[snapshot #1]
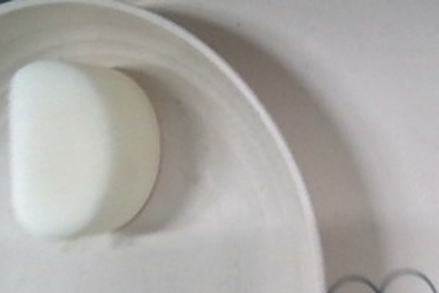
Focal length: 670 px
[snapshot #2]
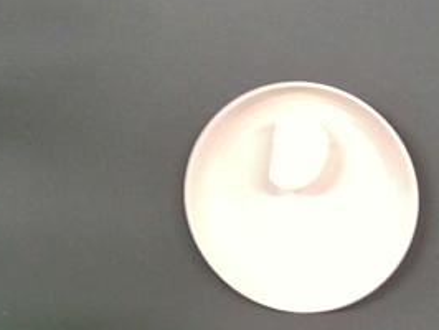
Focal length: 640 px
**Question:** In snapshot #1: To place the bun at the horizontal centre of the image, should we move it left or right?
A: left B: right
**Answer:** B

